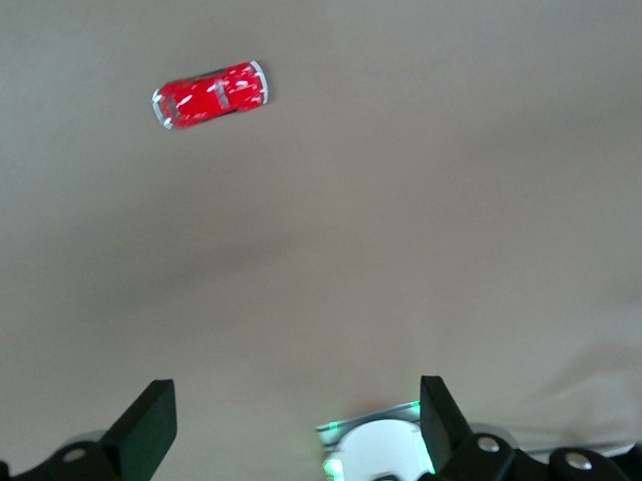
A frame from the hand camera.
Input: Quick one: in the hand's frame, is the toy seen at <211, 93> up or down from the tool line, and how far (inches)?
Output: up: 7 in
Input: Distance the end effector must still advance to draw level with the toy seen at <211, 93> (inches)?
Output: 11 in
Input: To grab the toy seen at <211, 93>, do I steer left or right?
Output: left
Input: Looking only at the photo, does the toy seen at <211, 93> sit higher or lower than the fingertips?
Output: higher
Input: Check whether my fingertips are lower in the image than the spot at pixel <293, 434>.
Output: no
